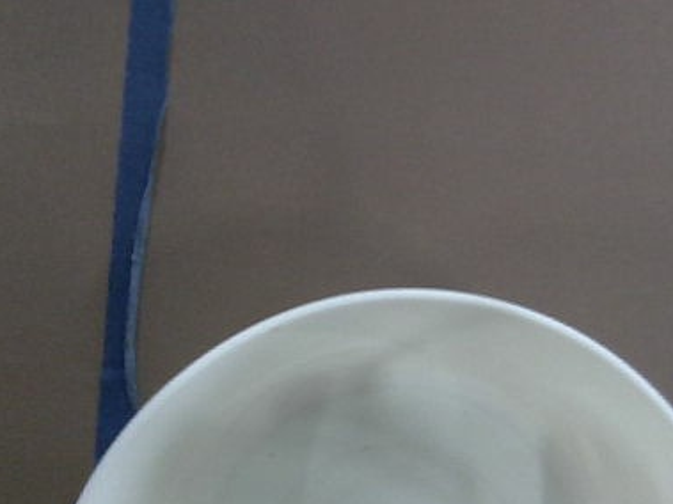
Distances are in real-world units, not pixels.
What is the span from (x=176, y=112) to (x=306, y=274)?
51 millimetres

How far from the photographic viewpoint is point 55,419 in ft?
0.649

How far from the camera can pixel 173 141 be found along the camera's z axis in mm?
207

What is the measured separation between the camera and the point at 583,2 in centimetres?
21.3

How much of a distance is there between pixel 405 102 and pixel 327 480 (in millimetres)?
95

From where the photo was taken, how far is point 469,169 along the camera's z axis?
207mm

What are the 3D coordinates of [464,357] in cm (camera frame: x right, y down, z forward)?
(2.9, 2.4, 18.4)

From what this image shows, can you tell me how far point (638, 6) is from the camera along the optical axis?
21.3cm

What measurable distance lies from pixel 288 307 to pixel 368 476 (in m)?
0.045

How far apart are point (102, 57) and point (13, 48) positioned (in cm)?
2.1

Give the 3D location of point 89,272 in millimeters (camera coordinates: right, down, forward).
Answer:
(-59, 5, 203)

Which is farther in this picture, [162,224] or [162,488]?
[162,224]

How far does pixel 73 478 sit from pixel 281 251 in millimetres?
73

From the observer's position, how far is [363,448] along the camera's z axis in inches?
7.49

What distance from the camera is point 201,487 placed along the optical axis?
182 mm

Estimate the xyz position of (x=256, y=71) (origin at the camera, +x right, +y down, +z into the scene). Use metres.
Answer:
(-0.019, -0.044, 0.210)

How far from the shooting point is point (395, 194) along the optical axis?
0.206 m

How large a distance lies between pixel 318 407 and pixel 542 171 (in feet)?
0.267

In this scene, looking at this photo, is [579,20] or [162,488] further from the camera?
[579,20]

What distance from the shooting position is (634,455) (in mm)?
179
